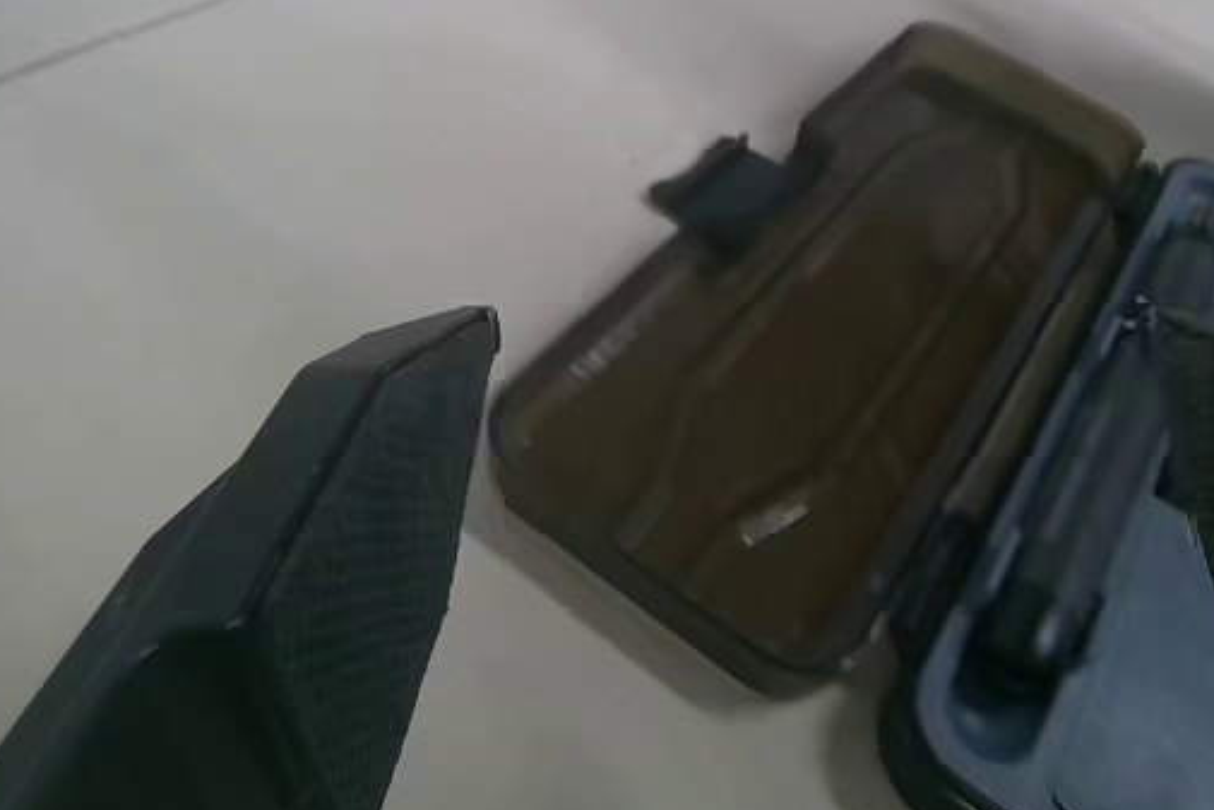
the lid at 744,438 width, estimated	10.5 centimetres.
